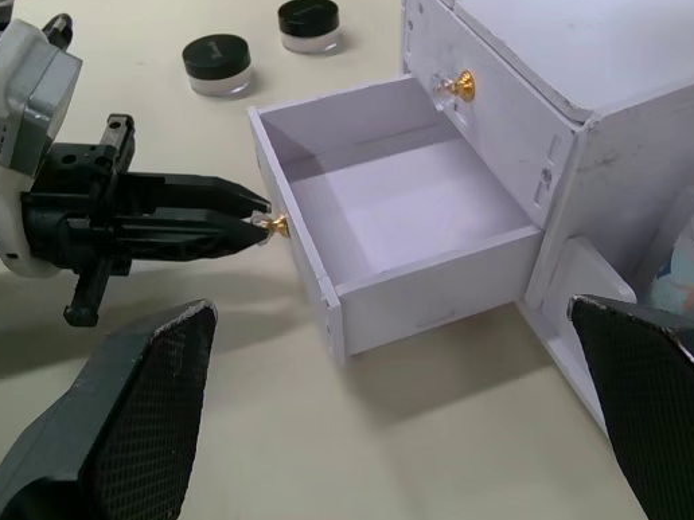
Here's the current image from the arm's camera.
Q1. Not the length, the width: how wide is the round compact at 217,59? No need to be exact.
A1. Just about 5cm.

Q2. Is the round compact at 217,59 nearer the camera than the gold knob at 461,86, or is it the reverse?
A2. It looks like the gold knob is nearer.

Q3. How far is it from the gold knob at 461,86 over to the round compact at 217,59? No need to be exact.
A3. I get 24cm.

